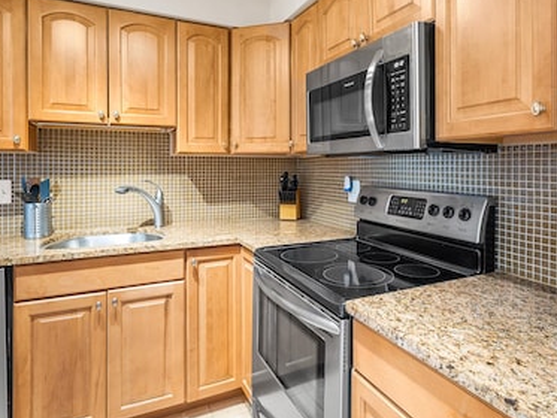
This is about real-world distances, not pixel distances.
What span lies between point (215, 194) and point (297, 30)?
1.22 metres

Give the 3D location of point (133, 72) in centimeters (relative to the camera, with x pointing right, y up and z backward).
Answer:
(-79, 77, -210)

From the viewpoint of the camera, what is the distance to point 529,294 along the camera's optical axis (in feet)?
3.55

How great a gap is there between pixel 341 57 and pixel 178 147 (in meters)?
1.12

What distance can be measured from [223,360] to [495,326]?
5.11 feet

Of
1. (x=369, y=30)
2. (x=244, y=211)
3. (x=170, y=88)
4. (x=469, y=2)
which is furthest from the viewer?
(x=244, y=211)

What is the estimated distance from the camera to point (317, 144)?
1.78 m

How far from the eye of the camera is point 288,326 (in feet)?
4.72

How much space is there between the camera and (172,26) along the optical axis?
84.6 inches

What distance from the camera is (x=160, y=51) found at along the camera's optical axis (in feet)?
7.02

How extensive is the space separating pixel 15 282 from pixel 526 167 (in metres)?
2.03

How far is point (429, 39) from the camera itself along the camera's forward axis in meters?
1.14

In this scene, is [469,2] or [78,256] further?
[78,256]

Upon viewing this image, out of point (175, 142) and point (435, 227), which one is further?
point (175, 142)

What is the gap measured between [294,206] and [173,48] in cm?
124

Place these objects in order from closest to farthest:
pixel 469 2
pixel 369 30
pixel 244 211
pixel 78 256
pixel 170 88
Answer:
pixel 469 2 → pixel 369 30 → pixel 78 256 → pixel 170 88 → pixel 244 211

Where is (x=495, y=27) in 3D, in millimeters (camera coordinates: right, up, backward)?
(591, 495, -930)

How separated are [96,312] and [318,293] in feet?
3.82

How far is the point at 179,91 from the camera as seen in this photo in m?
2.20

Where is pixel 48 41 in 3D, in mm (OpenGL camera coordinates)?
(-1151, 860, -1935)

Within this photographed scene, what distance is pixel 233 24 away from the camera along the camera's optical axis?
2.27 metres

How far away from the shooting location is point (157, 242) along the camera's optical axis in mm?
1954

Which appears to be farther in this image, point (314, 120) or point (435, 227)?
point (314, 120)
